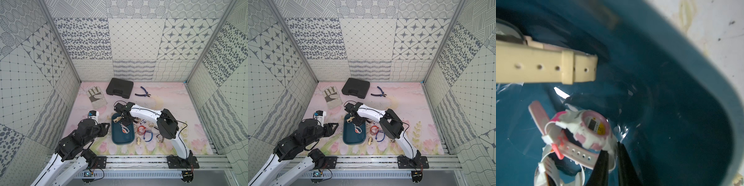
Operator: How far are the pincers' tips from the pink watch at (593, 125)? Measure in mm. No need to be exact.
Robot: 32
